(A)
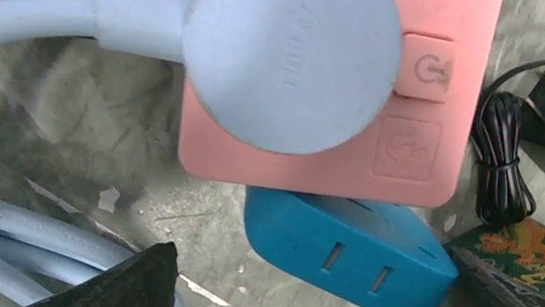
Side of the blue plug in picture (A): right.
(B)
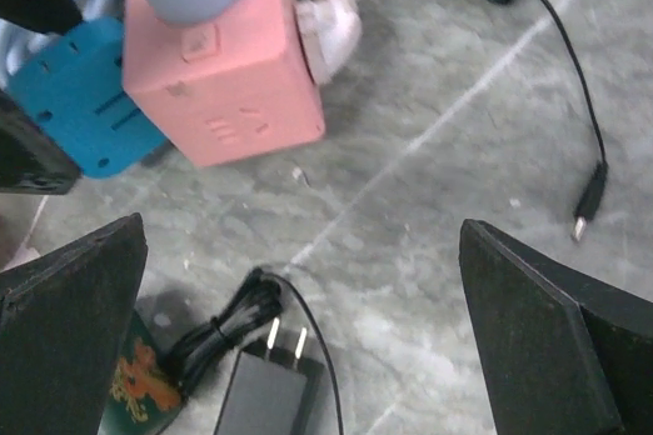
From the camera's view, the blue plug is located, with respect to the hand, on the left.
